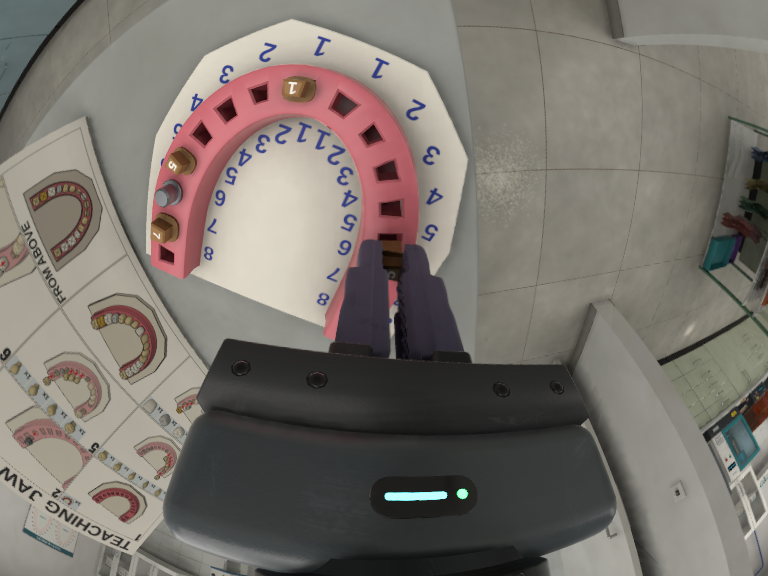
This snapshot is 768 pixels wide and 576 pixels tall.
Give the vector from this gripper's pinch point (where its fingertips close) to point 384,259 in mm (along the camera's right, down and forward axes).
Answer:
(-3, -3, -3)

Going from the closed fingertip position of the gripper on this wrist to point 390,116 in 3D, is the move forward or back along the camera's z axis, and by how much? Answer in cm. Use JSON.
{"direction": "back", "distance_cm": 1.8}

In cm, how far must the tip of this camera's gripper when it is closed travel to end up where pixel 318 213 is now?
7.1

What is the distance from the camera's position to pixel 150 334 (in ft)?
0.756

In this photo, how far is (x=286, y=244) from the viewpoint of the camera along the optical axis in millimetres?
202

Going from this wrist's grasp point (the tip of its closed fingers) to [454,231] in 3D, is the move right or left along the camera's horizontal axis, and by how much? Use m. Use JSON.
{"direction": "right", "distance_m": 0.050}

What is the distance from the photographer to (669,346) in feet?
5.709

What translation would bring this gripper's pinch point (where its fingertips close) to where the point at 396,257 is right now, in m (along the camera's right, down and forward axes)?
(0.004, -0.004, -0.001)

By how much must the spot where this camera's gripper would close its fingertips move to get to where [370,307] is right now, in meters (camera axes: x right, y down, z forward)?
(-0.008, 0.018, -0.055)

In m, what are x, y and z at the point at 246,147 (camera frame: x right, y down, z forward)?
(-0.090, -0.092, 0.161)

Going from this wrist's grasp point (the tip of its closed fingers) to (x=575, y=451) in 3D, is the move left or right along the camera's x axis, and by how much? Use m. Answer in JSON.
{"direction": "right", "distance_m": 0.040}

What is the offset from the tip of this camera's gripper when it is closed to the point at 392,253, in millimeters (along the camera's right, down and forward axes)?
(1, -6, -1)

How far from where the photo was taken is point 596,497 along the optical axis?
38mm

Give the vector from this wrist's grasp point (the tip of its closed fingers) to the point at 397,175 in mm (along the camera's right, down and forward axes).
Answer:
(5, -55, 11)

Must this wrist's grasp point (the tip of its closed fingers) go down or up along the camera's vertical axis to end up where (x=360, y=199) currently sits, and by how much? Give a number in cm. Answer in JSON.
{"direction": "up", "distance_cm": 4.6}

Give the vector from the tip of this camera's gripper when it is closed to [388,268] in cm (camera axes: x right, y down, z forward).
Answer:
(-0.1, 0.2, -0.9)

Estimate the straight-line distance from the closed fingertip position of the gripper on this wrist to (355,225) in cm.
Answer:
5.7

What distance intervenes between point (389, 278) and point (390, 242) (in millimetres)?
29
